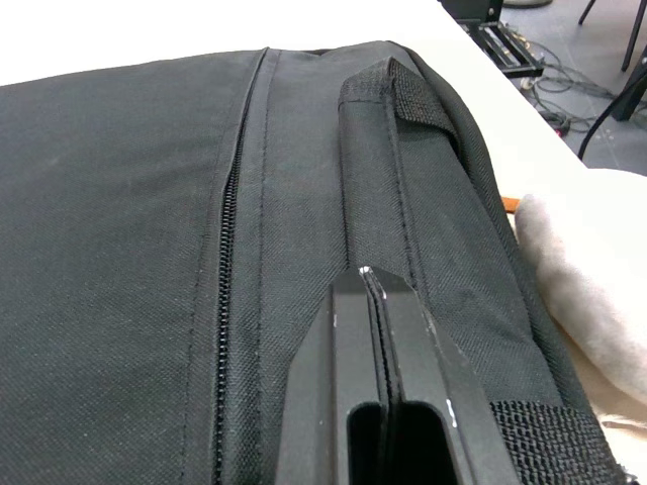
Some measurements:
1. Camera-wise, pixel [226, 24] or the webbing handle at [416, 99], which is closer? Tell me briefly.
The webbing handle at [416, 99] is the nearer one.
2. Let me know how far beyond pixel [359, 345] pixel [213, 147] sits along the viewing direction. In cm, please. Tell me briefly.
Estimated 8.8 centimetres.
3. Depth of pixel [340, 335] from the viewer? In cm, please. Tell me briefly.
Roughly 7.0 centimetres from the viewpoint.
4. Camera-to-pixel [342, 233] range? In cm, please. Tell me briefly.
11.6 centimetres, roughly.
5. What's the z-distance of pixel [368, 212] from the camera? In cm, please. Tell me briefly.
11.5 centimetres, roughly.
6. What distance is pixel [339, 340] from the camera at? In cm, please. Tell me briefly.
6.9 centimetres.
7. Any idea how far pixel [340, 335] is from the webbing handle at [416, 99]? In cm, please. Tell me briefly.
I'd say 11.3 centimetres.
